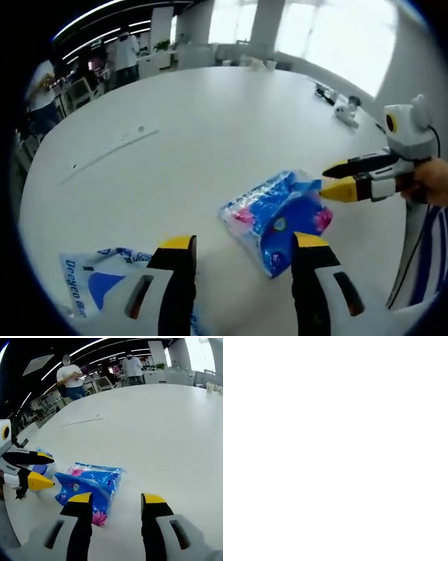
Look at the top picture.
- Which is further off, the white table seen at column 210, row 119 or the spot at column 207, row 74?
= spot at column 207, row 74
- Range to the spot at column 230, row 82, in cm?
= 53.8
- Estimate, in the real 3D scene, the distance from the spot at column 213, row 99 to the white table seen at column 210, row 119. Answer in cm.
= 12.0
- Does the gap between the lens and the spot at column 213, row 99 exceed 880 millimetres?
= no
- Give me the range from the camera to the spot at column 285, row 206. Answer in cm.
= 16.8
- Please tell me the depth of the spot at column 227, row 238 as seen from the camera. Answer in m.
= 0.165
